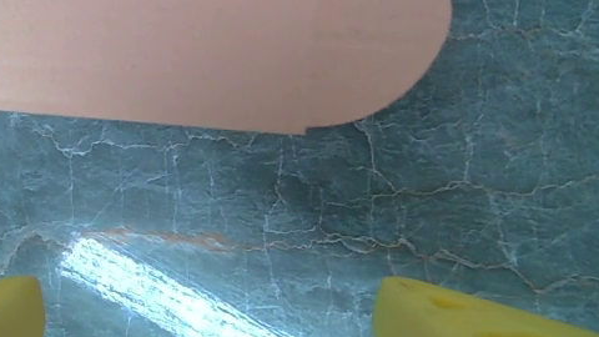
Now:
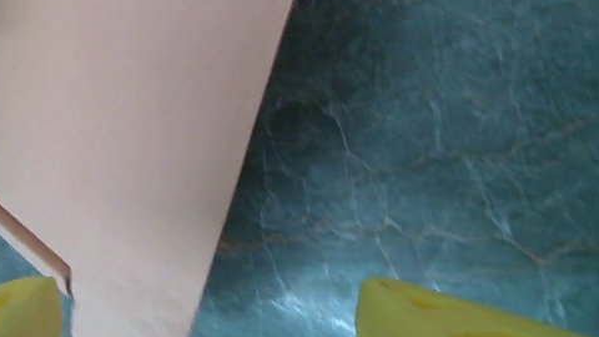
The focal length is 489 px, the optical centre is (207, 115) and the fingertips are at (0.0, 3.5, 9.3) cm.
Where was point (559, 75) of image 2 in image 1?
[585, 133]
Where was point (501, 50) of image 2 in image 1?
[540, 101]
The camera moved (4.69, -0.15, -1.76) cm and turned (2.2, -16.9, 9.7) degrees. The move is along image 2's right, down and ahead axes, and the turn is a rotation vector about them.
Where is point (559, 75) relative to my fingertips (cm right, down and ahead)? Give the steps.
Same point in image 1: (585, 133)
Lens distortion: small
With the camera's turn undone = (585, 133) rotated by (-2.2, 16.9, -9.7) degrees = (892, 59)
Disparity in x = 892 - 559 = 333 px
Pixels from centre = 892 - 207 = 685 px
Depth = (focal length × move right - pixels from centre × move ahead) / disparity = (489 × 4.69 - 685 × (-1.76)) / 333 = (2293.41 - (-1205.6)) / 333 = 3499.01 / 333 = 10.5 cm
Right of the camera = (x - centre x) × depth / focal length = (559 - 207) × 10.5 / 489 = 7.6 cm
Down from the camera = (y - centre y) × depth / focal length = (75 - 115) × 10.5 / 489 = -0.9 cm
From the fingertips = (right, down, depth) - fingertips = (7.6, -0.9, 10.5) - (0.0, 3.5, 9.3) = (7.6, -4.4, 1.2) cm
Between the fingers? no
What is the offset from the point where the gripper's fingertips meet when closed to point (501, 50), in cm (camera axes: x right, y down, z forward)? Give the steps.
Same point in image 1: (540, 101)
Lens distortion: small
With the camera's turn undone = (540, 101) rotated by (-2.2, 16.9, -9.7) degrees = (803, 30)
Disparity in x = 803 - 501 = 302 px
Pixels from centre = 803 - 207 = 596 px
Depth = (focal length × move right - pixels from centre × move ahead) / disparity = (489 × 4.69 - 596 × (-1.76)) / 302 = (2293.41 - (-1048.96)) / 302 = 3342.37 / 302 = 11.1 cm
Right of the camera = (x - centre x) × depth / focal length = (501 - 207) × 11.1 / 489 = 6.7 cm
Down from the camera = (y - centre y) × depth / focal length = (50 - 115) × 11.1 / 489 = -1.5 cm
From the fingertips = (right, down, depth) - fingertips = (6.7, -1.5, 11.1) - (0.0, 3.5, 9.3) = (6.7, -5.0, 1.8) cm
Between the fingers? no
